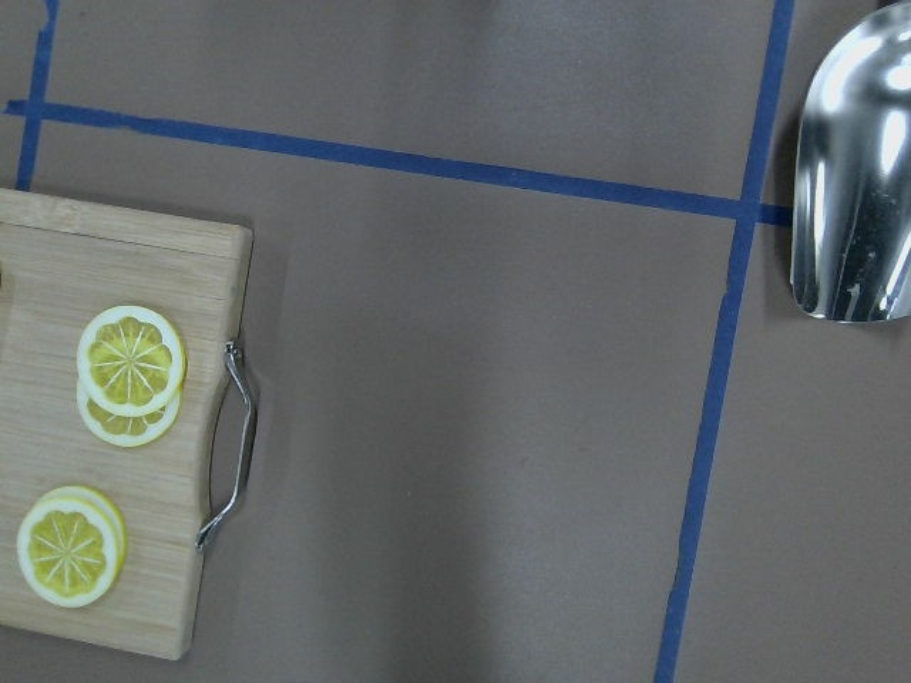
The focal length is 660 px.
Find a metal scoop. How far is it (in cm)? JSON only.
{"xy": [854, 187], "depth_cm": 31.8}
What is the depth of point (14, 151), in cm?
37.9
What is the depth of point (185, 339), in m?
0.354
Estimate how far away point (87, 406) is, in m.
0.356
